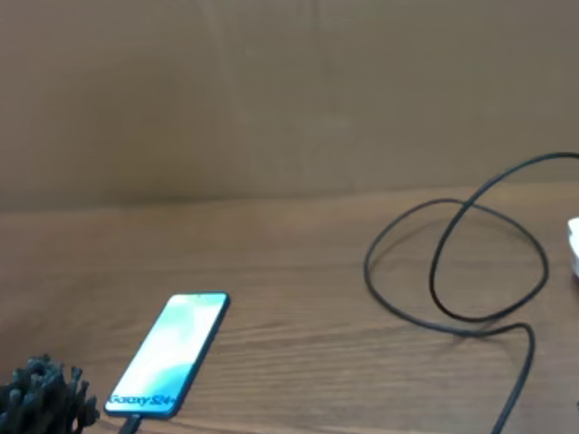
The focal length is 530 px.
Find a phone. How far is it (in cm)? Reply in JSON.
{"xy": [149, 392], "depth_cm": 49.4}
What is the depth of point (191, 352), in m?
0.53
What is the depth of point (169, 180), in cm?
81.9
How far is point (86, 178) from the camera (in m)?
0.85
